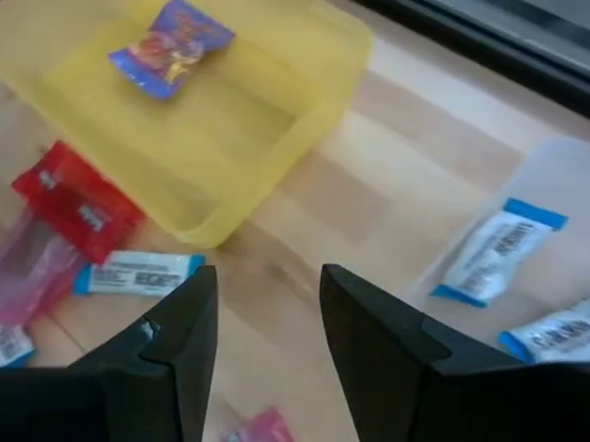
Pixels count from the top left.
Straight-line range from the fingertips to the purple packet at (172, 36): 30 centimetres.
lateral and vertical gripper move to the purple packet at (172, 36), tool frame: Left by 7 centimetres; up by 8 centimetres.
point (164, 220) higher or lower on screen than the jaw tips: Higher.
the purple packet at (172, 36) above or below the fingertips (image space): Above.
